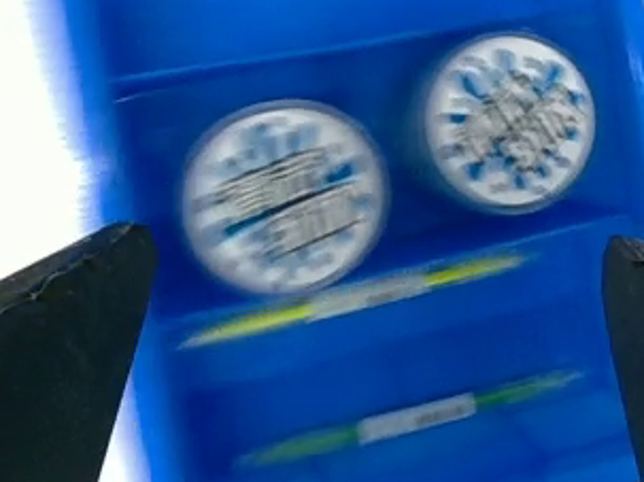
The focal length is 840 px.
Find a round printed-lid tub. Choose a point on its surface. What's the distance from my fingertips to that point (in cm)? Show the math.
Where the fingertips would meet: pixel (371, 249), depth ≈ 14.9 cm
Round printed-lid tub: pixel (285, 181), depth ≈ 27.1 cm
Forward = object depth - fingertip depth = 27.1 - 14.9 = 12.2 cm
Right of the fingertips ≈ -3.3 cm
Down from the fingertips ≈ -0.8 cm
Straight-line distance = sqrt(forward^2 + right^2 + down^2) = sqrt(12.2^2 + (-3.3)^2 + (-0.8)^2) = 12.7 cm
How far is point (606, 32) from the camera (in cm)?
30.8
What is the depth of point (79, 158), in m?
0.25
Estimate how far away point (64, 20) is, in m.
0.25
